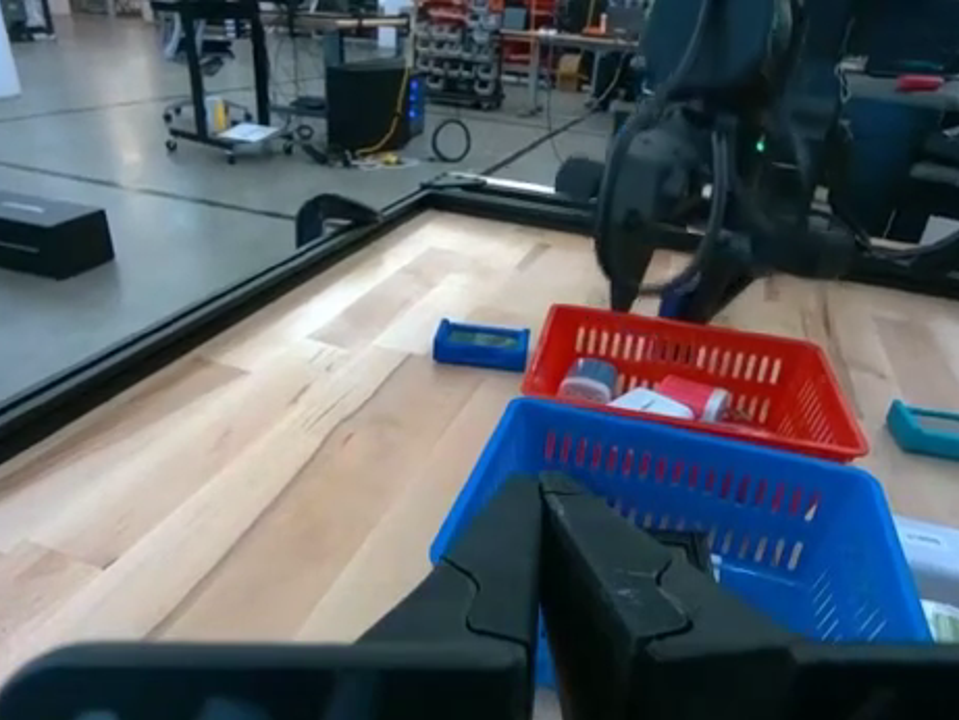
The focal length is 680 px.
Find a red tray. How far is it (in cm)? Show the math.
Pixel: (793, 417)
Opposite edges: (540, 341), (847, 407)
Apparent size = √((847 − 540)² + (407 − 341)²) = 314 px
True size ≈ 15.6 cm
Distance from the camera = focal length × true size ÷ apparent size = 680 × 15.6 ÷ 314 = 33.8 cm
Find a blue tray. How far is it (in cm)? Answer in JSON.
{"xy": [793, 517], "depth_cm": 28.6}
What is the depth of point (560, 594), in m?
0.086
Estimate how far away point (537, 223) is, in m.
0.731
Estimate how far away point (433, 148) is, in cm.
467.5
